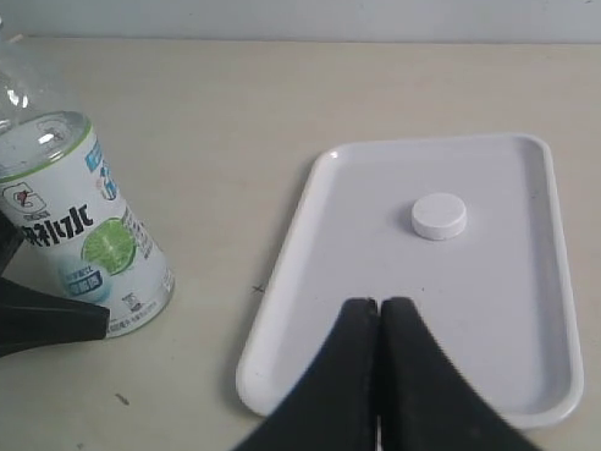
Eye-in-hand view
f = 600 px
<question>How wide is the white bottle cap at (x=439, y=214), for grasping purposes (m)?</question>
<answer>0.039 metres</answer>
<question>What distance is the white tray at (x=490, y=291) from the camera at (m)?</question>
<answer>0.388 metres</answer>
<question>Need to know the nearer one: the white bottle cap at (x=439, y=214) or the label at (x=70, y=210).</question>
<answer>The label</answer>
